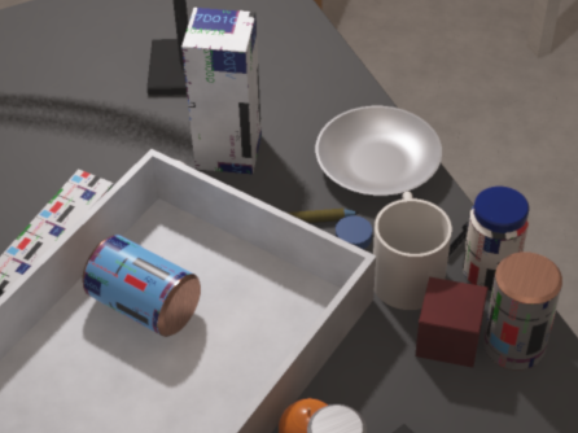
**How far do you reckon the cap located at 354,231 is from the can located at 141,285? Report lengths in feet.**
about 0.9 feet

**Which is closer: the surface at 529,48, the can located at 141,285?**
the can located at 141,285

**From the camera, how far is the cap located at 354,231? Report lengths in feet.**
about 4.4 feet

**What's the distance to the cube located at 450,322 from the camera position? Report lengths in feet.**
about 4.0 feet

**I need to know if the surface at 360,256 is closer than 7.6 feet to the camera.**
yes

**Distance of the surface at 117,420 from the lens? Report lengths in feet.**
about 3.9 feet

